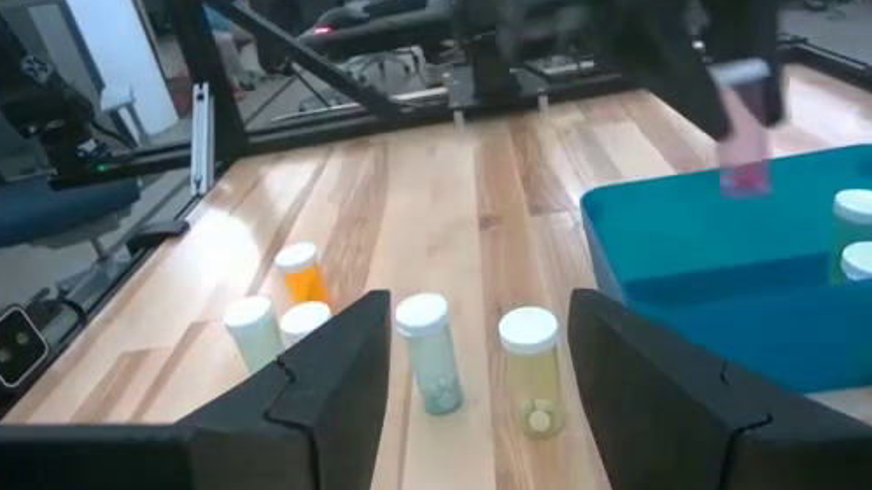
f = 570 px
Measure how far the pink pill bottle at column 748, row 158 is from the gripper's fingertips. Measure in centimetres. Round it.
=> 21 centimetres.
